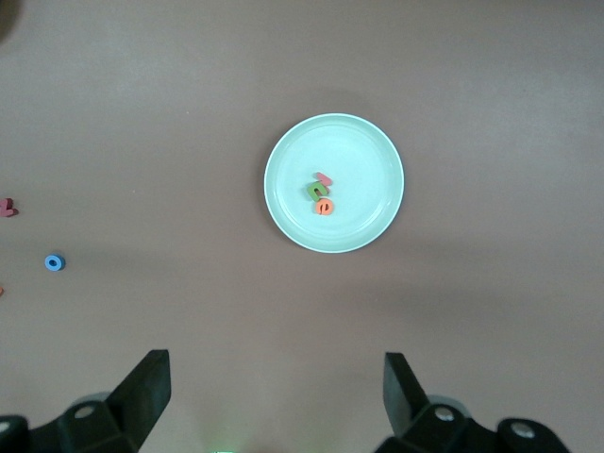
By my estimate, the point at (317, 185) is 525 mm from the camera.
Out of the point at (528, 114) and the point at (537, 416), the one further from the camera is the point at (537, 416).
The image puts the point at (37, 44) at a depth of 488 mm.
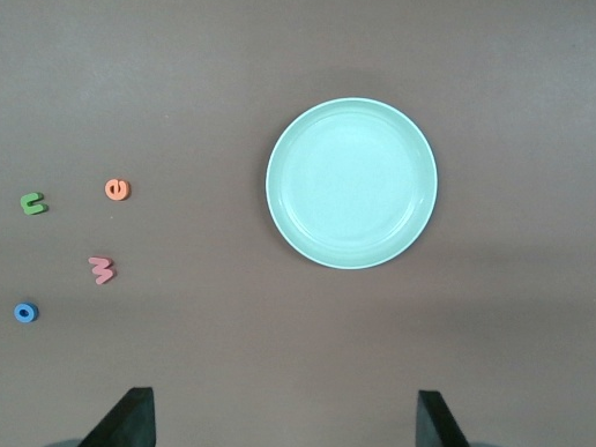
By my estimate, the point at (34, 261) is 571 mm from the camera.
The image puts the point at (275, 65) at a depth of 519 mm.
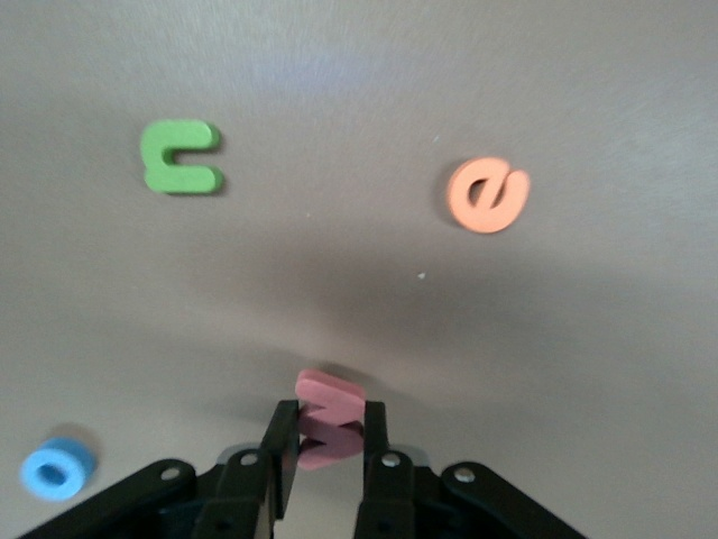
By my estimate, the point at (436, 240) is 159 mm from the camera.
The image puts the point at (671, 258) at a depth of 162 mm.
